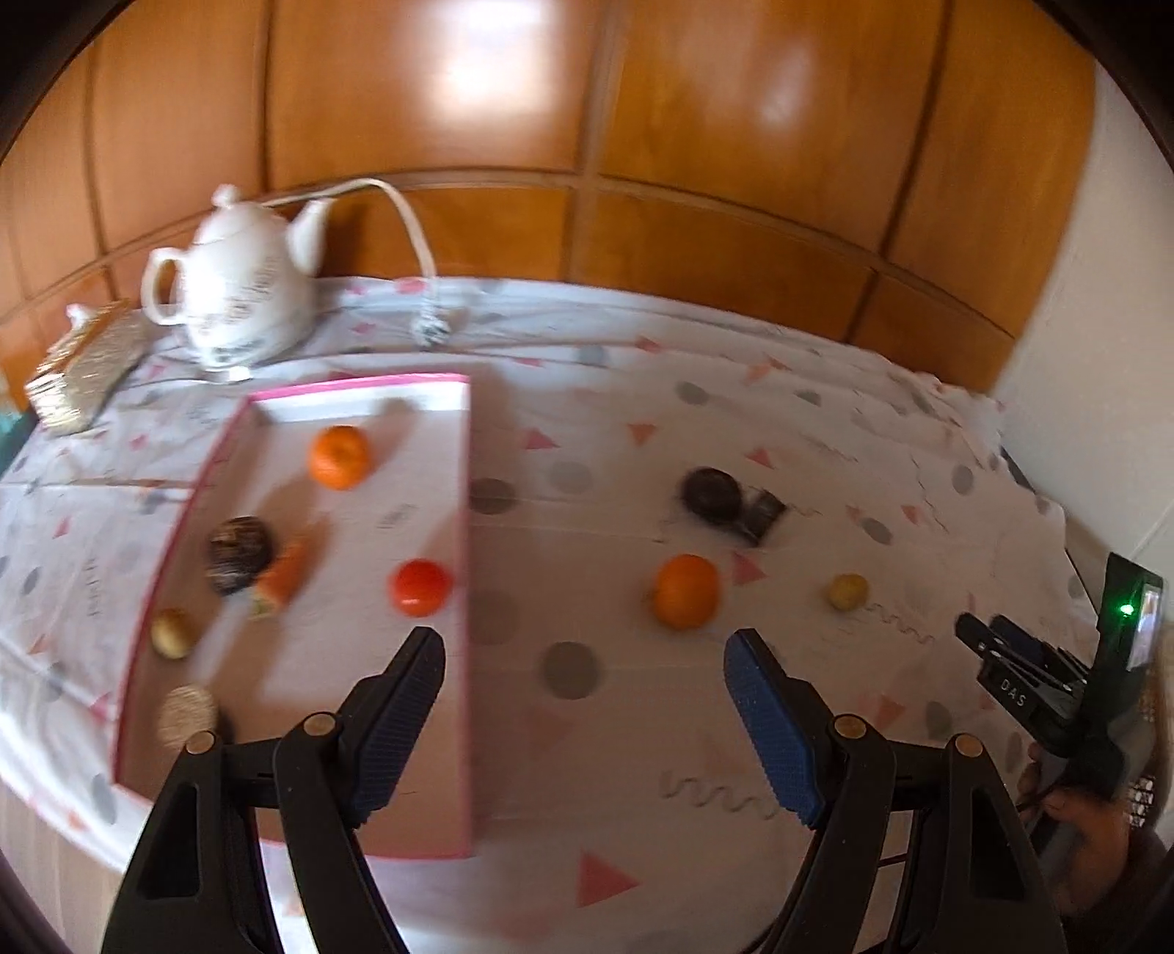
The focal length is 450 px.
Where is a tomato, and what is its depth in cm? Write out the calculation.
Location: (420, 585)
Endpoints: (399, 566), (442, 609)
Span in the image = sqrt((442 - 399)^2 + (609 - 566)^2) = 61 px
True span: about 2.9 cm
Depth = focal length * true span / span in the image = 450 * 2.9 / 61 = 21.4 cm
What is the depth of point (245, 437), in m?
0.269
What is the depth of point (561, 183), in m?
0.385
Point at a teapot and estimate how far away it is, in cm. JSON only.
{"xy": [239, 294], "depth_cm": 28.6}
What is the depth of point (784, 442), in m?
0.370
